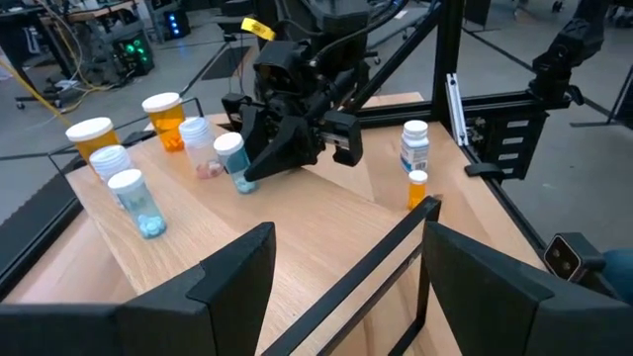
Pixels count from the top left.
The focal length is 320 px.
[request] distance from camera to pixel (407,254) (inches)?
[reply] ~10.0 inches.
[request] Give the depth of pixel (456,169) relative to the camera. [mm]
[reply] ~575 millimetres.
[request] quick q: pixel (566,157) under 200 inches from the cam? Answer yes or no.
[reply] Yes.
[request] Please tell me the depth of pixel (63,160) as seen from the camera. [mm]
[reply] ~2649 millimetres.
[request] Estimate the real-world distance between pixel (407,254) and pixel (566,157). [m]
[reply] ~2.313 metres.
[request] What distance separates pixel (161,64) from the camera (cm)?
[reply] ~487.1 centimetres.
